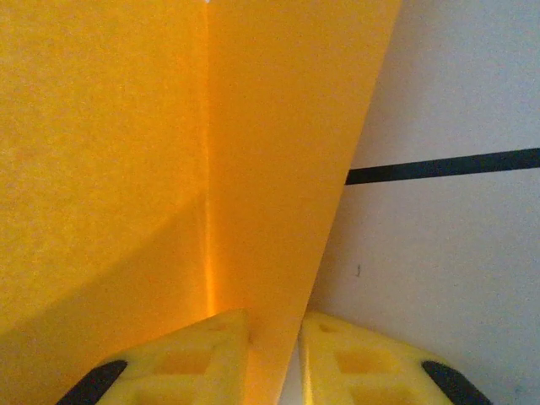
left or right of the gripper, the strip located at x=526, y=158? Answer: Relative to the end effector, the strip located at x=526, y=158 falls on the right.
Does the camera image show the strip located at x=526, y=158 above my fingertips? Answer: Yes.
